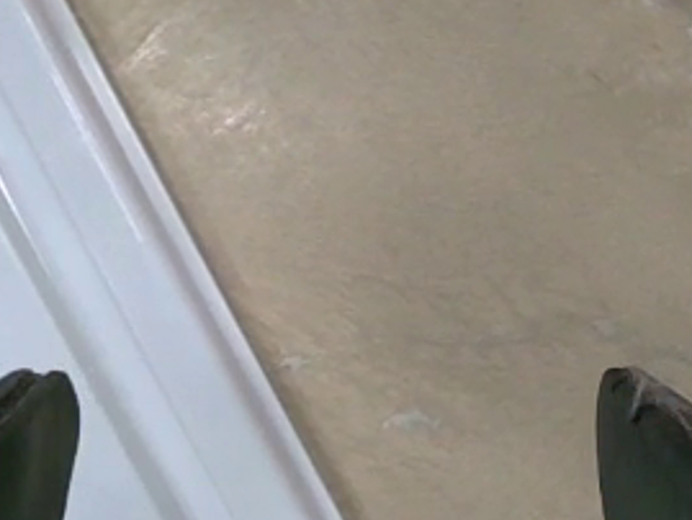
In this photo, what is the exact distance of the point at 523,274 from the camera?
10.37 inches

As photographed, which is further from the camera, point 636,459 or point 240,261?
point 240,261

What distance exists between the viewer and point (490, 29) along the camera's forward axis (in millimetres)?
260

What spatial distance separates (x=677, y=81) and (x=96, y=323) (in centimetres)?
14.7

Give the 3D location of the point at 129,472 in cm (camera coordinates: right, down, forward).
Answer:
(-4.8, 4.7, 25.1)

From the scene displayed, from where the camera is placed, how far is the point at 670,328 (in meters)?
0.265

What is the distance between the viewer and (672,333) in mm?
265

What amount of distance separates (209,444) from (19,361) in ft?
0.151

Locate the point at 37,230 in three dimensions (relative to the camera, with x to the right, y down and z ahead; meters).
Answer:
(-0.068, -0.007, 0.249)

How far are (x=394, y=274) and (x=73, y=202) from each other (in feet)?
0.248

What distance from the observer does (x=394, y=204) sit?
10.32 inches

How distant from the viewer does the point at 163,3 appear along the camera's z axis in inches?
10.18

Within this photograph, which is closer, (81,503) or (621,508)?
(621,508)

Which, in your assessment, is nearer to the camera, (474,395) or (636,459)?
(636,459)

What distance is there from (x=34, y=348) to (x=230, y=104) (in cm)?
7.1

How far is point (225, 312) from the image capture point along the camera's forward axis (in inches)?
9.97

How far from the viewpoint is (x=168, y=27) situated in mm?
259

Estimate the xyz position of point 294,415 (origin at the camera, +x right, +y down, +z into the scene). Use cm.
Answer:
(-1.2, 3.7, 26.5)

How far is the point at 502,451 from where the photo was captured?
0.266 metres

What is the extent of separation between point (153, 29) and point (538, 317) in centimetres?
11.4

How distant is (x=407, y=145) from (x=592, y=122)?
0.045 meters
